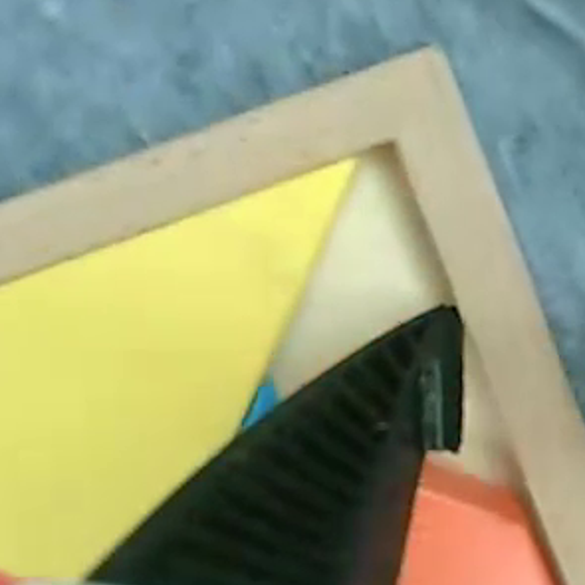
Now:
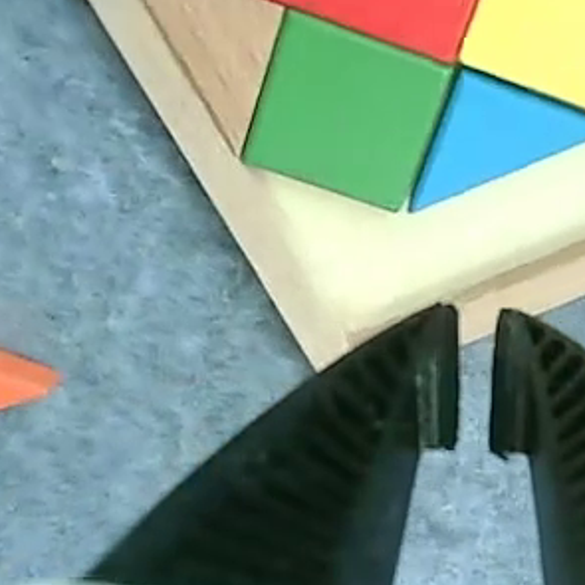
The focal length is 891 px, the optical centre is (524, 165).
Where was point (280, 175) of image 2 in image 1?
out of view
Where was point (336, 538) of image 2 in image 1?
on the gripper
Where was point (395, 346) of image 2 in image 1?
on the gripper
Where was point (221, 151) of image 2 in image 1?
out of view
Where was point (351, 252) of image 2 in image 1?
out of view
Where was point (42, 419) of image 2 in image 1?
out of view
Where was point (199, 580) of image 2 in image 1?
on the gripper
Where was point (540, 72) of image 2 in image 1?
out of view
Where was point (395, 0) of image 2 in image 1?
out of view
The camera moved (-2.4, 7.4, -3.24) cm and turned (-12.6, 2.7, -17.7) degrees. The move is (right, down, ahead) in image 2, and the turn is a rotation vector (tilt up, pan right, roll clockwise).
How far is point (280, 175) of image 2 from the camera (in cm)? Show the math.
Same point in image 1: out of view, so can't triangulate
Estimated depth: about 18.9 cm
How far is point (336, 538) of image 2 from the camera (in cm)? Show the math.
Same point in image 1: it moves with the camera, so can't triangulate
Estimated depth: about 8.4 cm
